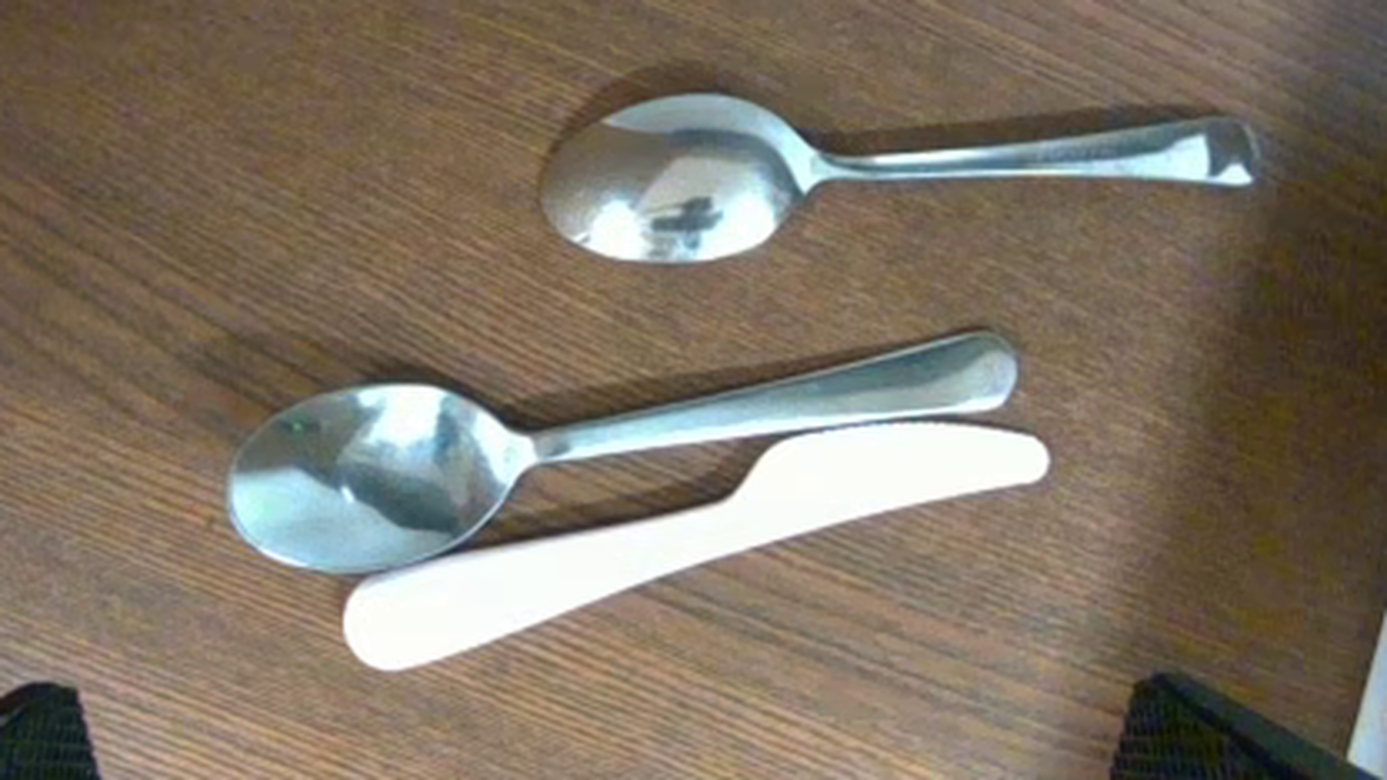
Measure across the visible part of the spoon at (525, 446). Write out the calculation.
Actual span ≈ 19.2 cm
Edges: (230, 506), (1011, 350)
Span in the image = √((1011 - 230)² + (506 - 350)²) = 796 px
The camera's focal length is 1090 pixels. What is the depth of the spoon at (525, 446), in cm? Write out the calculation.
Depth = focal length × actual span / span in the image = 1090 × 19.2 / 796 = 26.3 cm
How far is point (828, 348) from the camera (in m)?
0.274
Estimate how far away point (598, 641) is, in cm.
25.9
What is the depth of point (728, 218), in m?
0.266
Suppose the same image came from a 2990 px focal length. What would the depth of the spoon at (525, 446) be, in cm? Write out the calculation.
Depth = focal length × actual span / span in the image = 2990 × 19.2 / 796 = 72.1 cm
